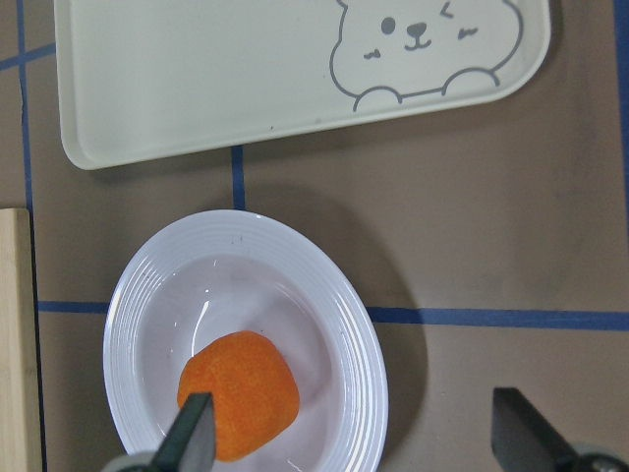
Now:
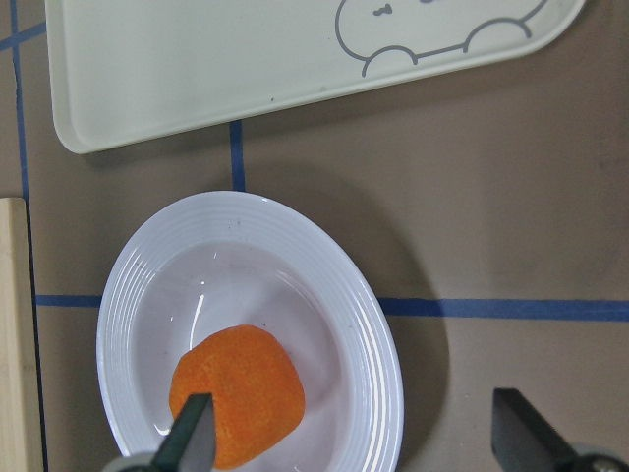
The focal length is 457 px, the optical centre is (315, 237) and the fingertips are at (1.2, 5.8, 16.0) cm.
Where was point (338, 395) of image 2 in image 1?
[330, 394]
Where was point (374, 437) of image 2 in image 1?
[362, 431]
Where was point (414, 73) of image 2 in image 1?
[399, 111]
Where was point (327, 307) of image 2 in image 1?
[321, 315]
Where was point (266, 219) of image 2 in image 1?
[266, 236]
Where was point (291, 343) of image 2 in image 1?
[286, 347]
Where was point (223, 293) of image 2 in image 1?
[224, 302]
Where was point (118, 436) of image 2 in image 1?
[123, 435]
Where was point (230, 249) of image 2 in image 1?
[232, 262]
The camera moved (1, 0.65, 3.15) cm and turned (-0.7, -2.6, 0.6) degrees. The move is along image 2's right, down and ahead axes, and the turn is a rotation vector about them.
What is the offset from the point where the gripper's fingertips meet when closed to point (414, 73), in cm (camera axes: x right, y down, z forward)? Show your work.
In image 1: (399, 111)
Lens distortion: small
Without the rotation = (399, 111) rotated by (0.7, 2.6, -0.6) degrees = (420, 103)
Parallax in y = 103 - 73 = 30 px
Pixels from centre = 103 - 237 = -134 px
Depth = (focal length × move down - pixels from centre × move ahead) / parallax = (457 × 0.65 - (-134) × 3.15) / 30 = (297.05 - (-422.1)) / 30 = 719.15 / 30 = 24.0 cm
Right of the camera = (x - centre x) × depth / focal length = (414 - 315) × 24.0 / 457 = 5.2 cm
Down from the camera = (y - centre y) × depth / focal length = (73 - 237) × 24.0 / 457 = -8.6 cm
From the fingertips = (right, down, depth) - fingertips = (5.2, -8.6, 24.0) - (1.2, 5.8, 16.0) = (4.0, -14.4, 8.0) cm
Between the fingers? no
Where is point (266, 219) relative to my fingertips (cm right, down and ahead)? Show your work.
In image 1: (266, 236)
Lens distortion: small
Without the rotation = (266, 236) rotated by (0.7, 2.6, -0.6) degrees = (287, 231)
Parallax in x = 287 - 266 = 21 px
Pixels from centre = 287 - 315 = -28 px
Depth = (focal length × move right - pixels from centre × move ahead) / parallax = (457 × 1 - (-28) × 3.15) / 21 = (457 - (-88.2)) / 21 = 545.2 / 21 = 26.0 cm
Right of the camera = (x - centre x) × depth / focal length = (266 - 315) × 26.0 / 457 = -2.8 cm
Down from the camera = (y - centre y) × depth / focal length = (219 - 237) × 26.0 / 457 = -1.0 cm
From the fingertips = (right, down, depth) - fingertips = (-2.8, -1.0, 26.0) - (1.2, 5.8, 16.0) = (-4.0, -6.8, 10.0) cm
Between the fingers? no
